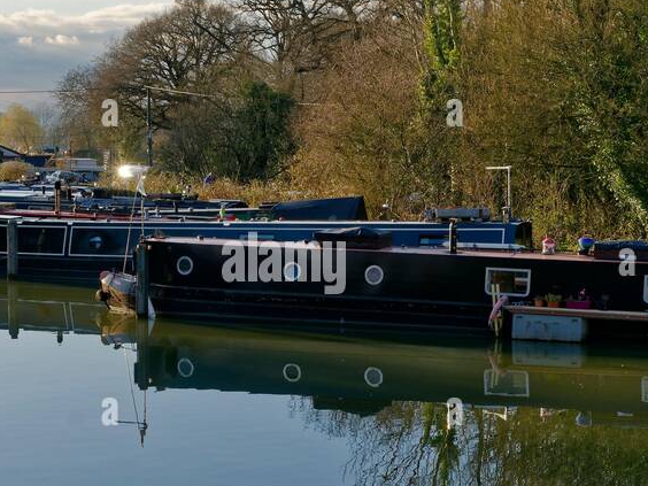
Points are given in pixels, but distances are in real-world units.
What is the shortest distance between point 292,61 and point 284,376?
33428 millimetres

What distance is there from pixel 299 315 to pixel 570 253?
17.0 ft

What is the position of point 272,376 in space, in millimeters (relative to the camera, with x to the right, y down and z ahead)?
(-751, 1960, 17553)

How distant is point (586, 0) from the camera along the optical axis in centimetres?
2672

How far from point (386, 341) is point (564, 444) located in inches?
285

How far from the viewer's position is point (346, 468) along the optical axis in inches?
493

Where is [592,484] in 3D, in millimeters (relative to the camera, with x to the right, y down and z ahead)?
(2676, 2409, 11955)

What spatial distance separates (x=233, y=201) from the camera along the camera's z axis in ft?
123

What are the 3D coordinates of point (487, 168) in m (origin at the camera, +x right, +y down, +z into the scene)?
(3.83, -1.73, 28.46)

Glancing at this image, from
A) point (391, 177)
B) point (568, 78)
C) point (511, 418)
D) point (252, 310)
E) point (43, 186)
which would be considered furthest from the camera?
point (43, 186)

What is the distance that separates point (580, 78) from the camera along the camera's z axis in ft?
86.7

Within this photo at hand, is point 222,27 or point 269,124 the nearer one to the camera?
point 269,124

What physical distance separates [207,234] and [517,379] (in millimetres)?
10628

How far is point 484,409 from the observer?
50.7 feet

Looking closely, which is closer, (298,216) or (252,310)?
(252,310)

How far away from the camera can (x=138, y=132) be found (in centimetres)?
5447

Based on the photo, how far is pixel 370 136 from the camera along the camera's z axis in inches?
1285

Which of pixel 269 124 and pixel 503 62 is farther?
pixel 269 124

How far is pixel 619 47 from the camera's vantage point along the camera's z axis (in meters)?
25.9

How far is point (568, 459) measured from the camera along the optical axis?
12945 mm

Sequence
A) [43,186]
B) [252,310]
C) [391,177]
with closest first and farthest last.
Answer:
[252,310] < [391,177] < [43,186]

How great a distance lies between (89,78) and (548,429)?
5294cm

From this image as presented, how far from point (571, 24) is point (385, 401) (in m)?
14.0
